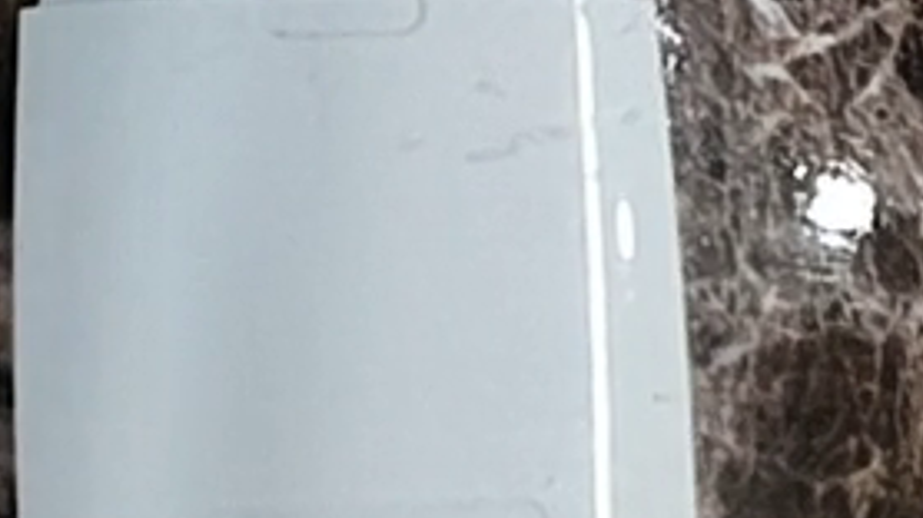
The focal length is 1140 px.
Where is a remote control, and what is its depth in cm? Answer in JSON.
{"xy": [350, 449], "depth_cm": 8.6}
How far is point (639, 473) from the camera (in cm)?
8.8
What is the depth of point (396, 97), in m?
0.091
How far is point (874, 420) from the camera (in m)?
0.109
